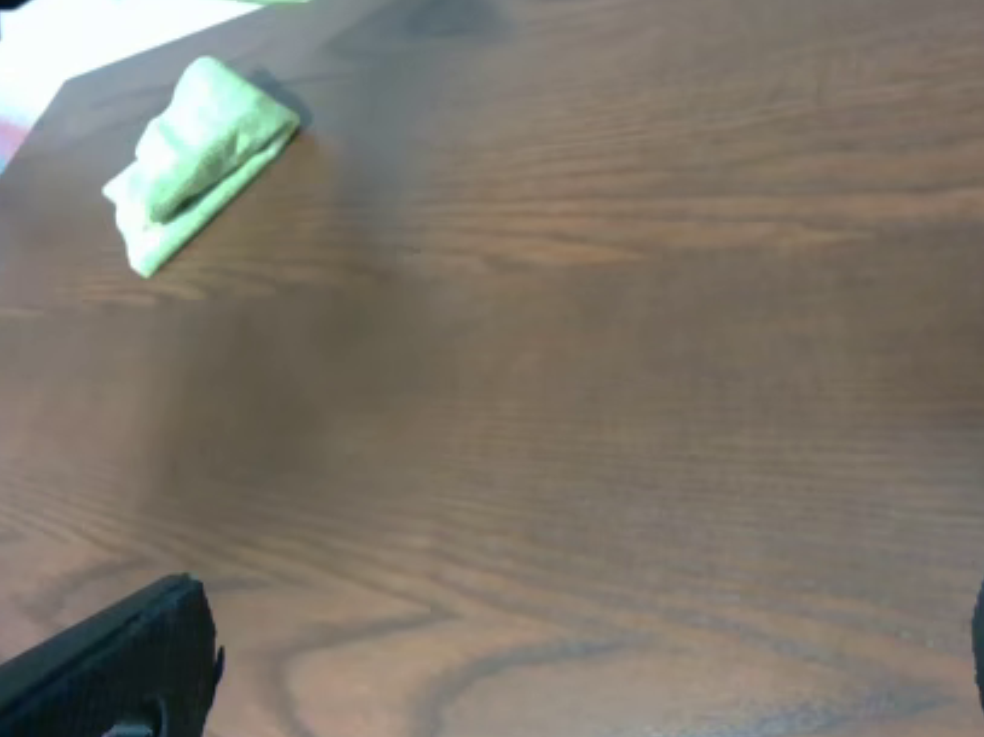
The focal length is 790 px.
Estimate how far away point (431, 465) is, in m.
0.390
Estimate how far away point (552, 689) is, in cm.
30.6
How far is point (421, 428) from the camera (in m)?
0.405
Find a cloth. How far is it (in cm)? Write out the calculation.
Pixel: (211, 141)
Endpoints: (131, 259), (250, 86)
Apparent size = √((250 - 131)² + (259 - 86)²) = 210 px
Real size ≈ 16.6 cm
Distance from the camera = focal length × real size / apparent size = 790 × 16.6 / 210 = 62.4 cm
